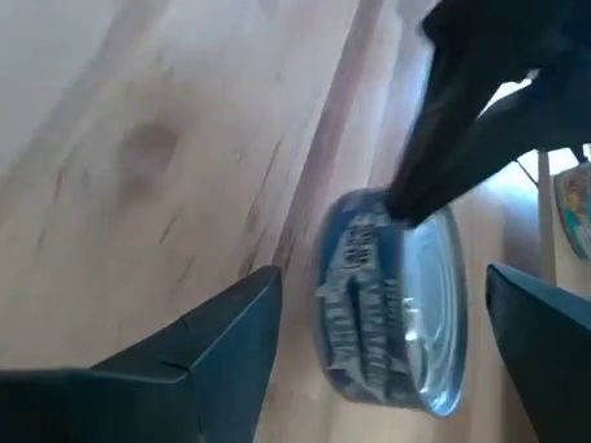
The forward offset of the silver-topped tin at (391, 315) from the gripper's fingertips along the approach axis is 1.1 centimeters.
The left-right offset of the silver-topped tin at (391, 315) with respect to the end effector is 0.2 centimeters to the right.
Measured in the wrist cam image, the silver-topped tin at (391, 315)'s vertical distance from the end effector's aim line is 1.7 centimeters down.
